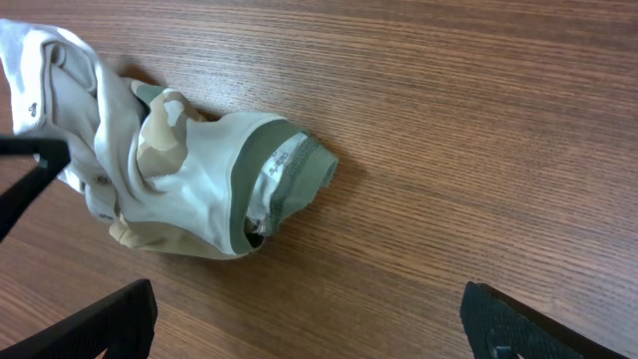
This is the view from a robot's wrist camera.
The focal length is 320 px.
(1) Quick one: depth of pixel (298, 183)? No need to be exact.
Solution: 187 mm.
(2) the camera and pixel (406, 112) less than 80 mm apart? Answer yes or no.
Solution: No.
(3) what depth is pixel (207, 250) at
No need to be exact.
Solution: 217 mm.
